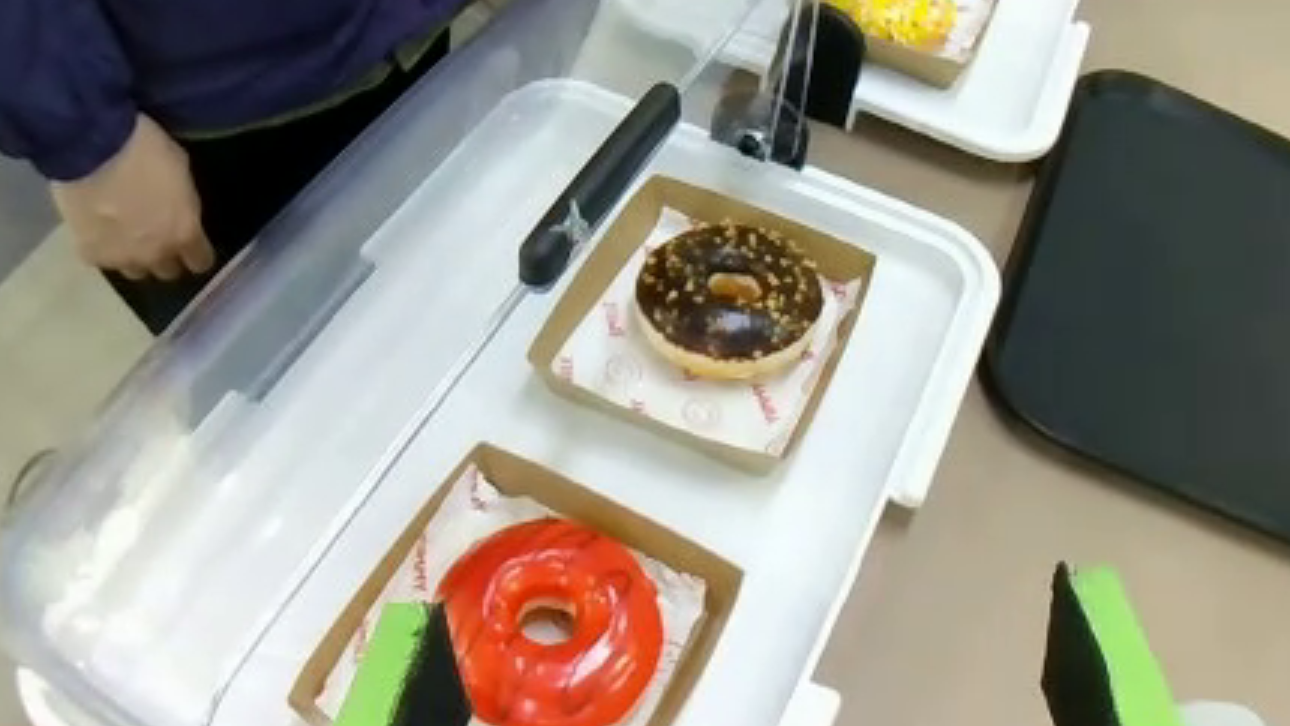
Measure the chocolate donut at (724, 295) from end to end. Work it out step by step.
True size: about 9.1 cm
Edges: (637, 301), (823, 301)
Size in the image = 823 - 637 = 186 px
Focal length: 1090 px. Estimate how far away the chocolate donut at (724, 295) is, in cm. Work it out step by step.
Depth = focal length * true size / size in the image = 1090 * 9.1 / 186 = 53.3 cm
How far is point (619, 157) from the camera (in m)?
0.335
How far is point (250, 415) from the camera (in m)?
0.479
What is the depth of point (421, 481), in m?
0.479
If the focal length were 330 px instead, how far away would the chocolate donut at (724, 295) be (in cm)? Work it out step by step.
Depth = focal length * true size / size in the image = 330 * 9.1 / 186 = 16.1 cm
